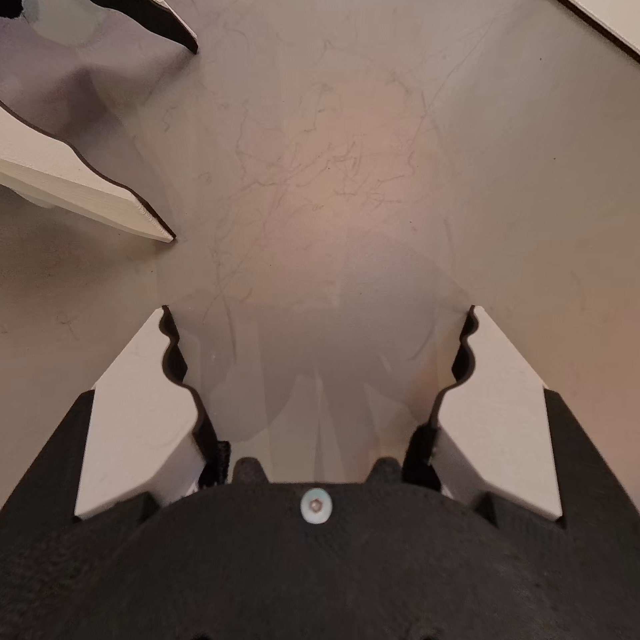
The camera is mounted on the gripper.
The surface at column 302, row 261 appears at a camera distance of 14.6 cm.
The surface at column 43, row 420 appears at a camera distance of 13.3 cm.
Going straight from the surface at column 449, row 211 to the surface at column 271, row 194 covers 10.0 cm.
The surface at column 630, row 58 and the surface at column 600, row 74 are 2.3 cm apart.
